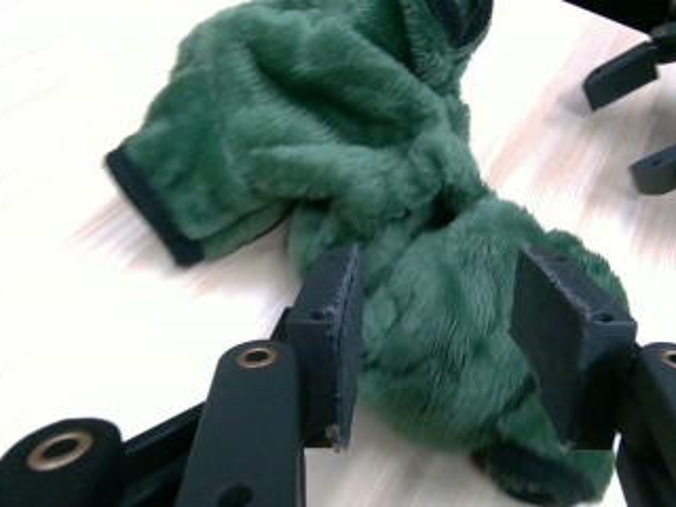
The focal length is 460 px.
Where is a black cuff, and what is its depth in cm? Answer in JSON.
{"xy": [186, 250], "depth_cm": 18.0}
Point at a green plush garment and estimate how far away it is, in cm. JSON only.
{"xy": [305, 127], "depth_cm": 17.4}
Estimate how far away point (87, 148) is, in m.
0.219
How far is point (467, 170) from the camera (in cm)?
16.9
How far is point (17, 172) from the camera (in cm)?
20.6
